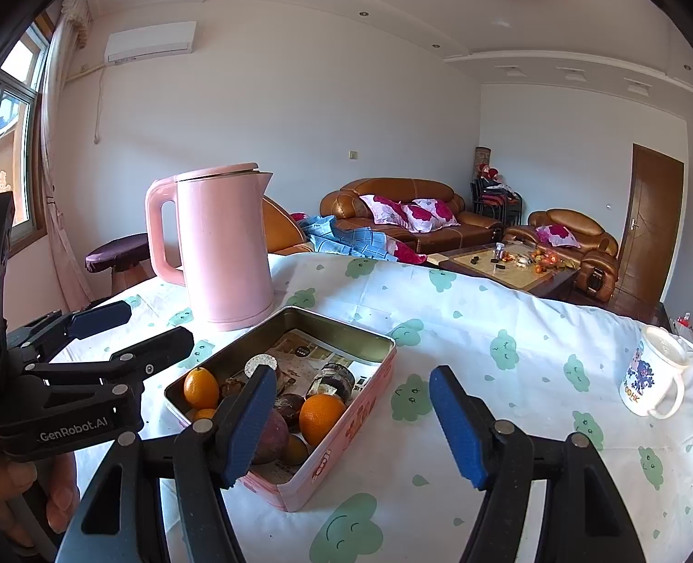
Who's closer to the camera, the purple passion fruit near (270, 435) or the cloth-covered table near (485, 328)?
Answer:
the purple passion fruit
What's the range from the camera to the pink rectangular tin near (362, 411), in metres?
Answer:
about 0.231 m
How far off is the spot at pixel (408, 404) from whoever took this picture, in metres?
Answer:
about 0.263 m
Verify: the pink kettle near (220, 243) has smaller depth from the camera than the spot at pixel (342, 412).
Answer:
no
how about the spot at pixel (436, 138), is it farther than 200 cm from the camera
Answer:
yes
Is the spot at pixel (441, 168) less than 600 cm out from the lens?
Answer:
yes
